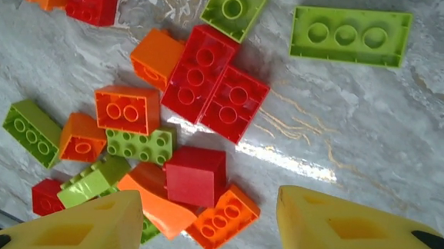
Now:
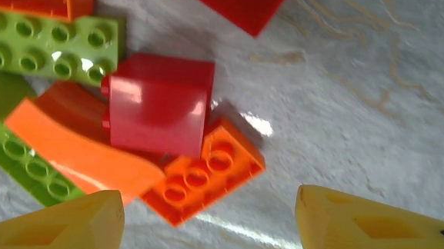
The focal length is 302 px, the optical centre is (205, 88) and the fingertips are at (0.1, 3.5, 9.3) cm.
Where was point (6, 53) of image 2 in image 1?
[117, 147]
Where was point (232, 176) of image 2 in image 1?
[242, 221]
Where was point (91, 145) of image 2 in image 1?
[158, 199]
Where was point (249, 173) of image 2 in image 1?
[250, 219]
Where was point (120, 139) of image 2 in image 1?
[172, 196]
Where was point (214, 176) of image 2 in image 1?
[230, 220]
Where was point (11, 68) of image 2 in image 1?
[119, 154]
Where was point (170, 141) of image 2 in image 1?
[197, 198]
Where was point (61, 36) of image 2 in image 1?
[143, 139]
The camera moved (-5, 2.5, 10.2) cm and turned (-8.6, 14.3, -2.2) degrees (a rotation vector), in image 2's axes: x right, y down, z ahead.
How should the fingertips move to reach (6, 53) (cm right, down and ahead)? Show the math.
Match in image 1: (117, 147)
Lens distortion: small
Without the rotation = (117, 147) rotated by (8.6, -14.3, 2.2) degrees = (28, 99)
Shift in y = 99 - 53 = 46 px
Pixels from centre = 99 - 88 = 11 px
Depth = (focal length * move down - pixels from centre * move ahead) / shift = (302 * 2.5 - 11 * 10.2) / 46 = (755 - 112.2) / 46 = 642.8 / 46 = 14.0 cm
Right of the camera ≈ -9.4 cm
Down from the camera ≈ -1.7 cm
From the fingertips = (right, down, depth) - fingertips = (-9.4, -1.7, 14.0) - (0.1, 3.5, 9.3) = (-9.5, -5.2, 4.7) cm
Would closing now pinch that exact spot? no
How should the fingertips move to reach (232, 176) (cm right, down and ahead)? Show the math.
Match in image 1: (242, 221)
Lens distortion: small
Without the rotation = (242, 221) rotated by (8.6, -14.3, 2.2) degrees = (162, 170)
Shift in x = 162 - 232 = -70 px
Pixels from centre = 162 - 205 = -43 px
Depth = (focal length * move right - pixels from centre * move ahead) / shift = (302 * (-5) - (-43) * 10.2) / (-70) = (-1510 - (-438.6)) / (-70) = -1071.4 / (-70) = 15.3 cm
Right of the camera = (x - centre x) * depth / focal length = (232 - 205) * 15.3 / 302 = 1.4 cm
Down from the camera = (y - centre y) * depth / focal length = (176 - 88) * 15.3 / 302 = 4.5 cm
From the fingertips = (right, down, depth) - fingertips = (1.4, 4.5, 15.3) - (0.1, 3.5, 9.3) = (1.3, 1.0, 6.0) cm
Would closing now pinch that exact spot? no
